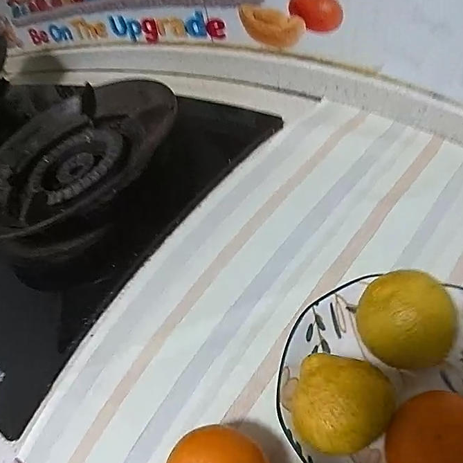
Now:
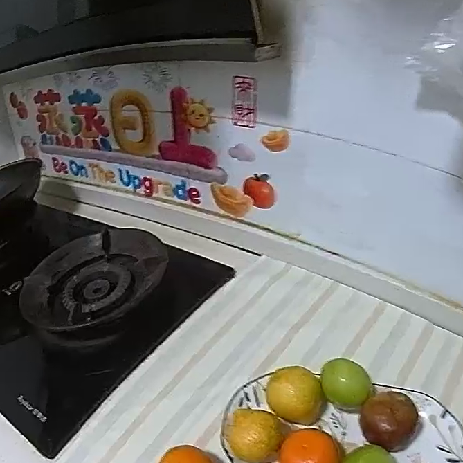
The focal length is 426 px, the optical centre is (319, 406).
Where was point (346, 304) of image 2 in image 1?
[459, 171]
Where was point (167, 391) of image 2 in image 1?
[181, 314]
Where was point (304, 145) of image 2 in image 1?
out of view
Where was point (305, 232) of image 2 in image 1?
[390, 63]
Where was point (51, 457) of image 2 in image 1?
[13, 438]
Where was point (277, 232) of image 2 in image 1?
[345, 65]
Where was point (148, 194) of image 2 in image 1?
[152, 39]
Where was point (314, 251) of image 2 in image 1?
[405, 92]
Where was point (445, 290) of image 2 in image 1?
out of view
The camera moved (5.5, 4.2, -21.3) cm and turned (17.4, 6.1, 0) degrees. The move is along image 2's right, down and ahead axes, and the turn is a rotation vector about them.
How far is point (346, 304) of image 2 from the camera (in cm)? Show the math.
Same point in image 1: (459, 171)
Lens distortion: too large to triangulate
Depth by eye ≈ 62.9 cm
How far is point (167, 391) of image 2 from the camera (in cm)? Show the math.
Same point in image 1: (181, 314)
Lens distortion: too large to triangulate
Depth by eye ≈ 51.5 cm
